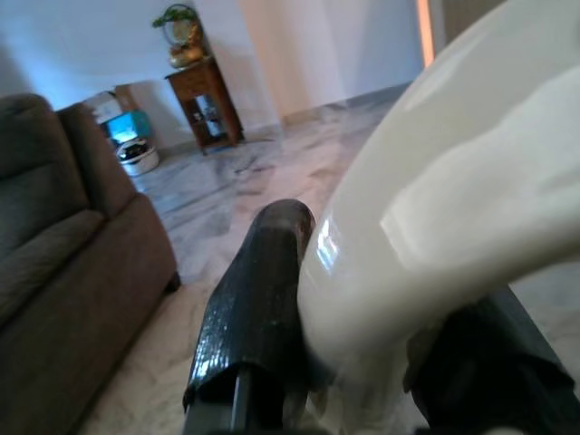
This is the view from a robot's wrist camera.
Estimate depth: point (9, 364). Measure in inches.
~35.6 inches
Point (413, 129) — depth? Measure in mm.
~59 millimeters
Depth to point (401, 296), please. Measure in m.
~0.060 meters
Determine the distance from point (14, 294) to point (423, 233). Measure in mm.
~1159 millimeters
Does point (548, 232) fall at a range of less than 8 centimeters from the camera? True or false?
True
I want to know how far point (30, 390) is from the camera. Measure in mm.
~940 millimeters
